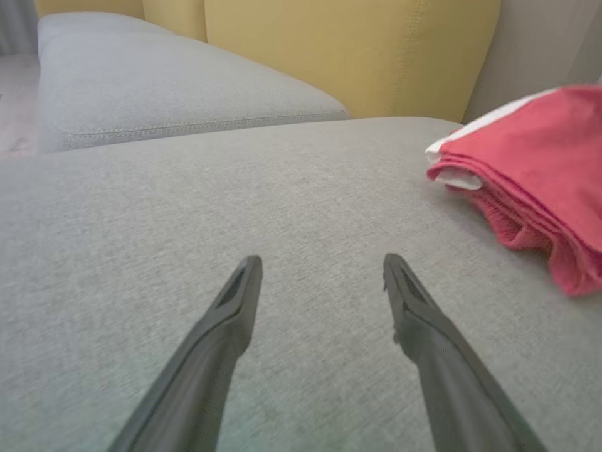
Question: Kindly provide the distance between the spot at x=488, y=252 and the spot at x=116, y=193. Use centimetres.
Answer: around 25.1cm

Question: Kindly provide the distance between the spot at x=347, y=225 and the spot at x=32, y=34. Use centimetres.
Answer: around 356.2cm

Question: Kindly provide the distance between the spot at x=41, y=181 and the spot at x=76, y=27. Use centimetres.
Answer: around 138.7cm

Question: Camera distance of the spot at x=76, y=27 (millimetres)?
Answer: around 1198mm

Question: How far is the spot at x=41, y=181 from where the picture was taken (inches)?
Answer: around 8.6in

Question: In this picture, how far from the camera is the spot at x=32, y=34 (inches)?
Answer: around 100.0in

